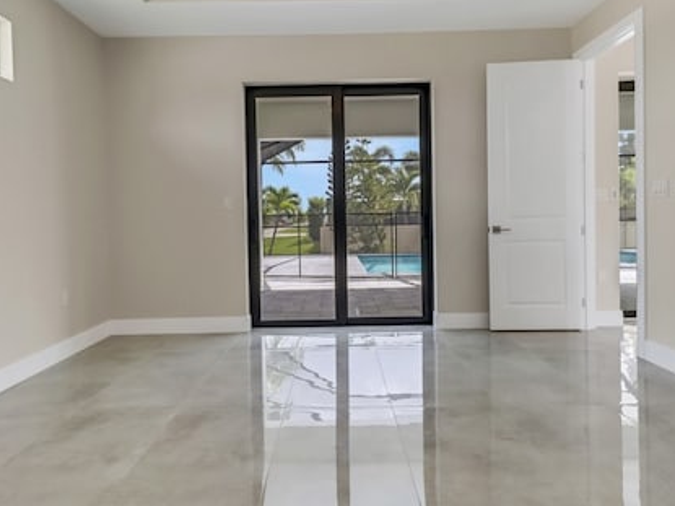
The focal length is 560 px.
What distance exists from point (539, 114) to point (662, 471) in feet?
10.9

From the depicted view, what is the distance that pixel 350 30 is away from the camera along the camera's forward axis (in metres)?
4.88

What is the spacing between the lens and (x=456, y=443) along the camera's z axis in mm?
2512

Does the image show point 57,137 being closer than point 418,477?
No

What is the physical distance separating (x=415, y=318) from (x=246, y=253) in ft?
5.53

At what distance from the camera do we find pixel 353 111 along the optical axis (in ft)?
17.1

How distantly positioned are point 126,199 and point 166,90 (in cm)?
104

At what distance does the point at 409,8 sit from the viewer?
441 centimetres

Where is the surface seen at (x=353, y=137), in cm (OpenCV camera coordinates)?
(15, -108, 523)

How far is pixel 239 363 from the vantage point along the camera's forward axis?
398cm

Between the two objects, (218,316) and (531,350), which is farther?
(218,316)

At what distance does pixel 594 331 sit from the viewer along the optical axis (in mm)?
4878

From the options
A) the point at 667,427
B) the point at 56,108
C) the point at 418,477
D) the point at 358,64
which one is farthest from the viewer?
the point at 358,64

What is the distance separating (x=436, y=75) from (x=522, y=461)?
143 inches

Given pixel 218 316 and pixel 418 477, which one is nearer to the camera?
pixel 418 477

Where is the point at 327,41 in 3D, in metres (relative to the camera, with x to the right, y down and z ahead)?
(-0.09, -1.89, 4.98)

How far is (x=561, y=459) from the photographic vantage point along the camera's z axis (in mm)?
2338

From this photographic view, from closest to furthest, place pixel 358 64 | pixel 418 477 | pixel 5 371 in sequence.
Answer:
1. pixel 418 477
2. pixel 5 371
3. pixel 358 64

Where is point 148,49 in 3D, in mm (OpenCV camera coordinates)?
(-1686, -1818, 4978)

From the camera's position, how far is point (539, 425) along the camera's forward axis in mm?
2727

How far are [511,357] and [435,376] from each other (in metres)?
0.79

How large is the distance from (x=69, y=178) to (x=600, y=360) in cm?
414

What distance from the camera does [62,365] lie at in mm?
4021
